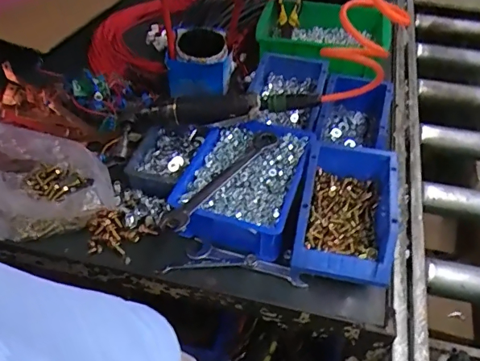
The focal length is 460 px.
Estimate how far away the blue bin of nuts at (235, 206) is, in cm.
62.8
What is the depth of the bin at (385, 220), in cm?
58.4
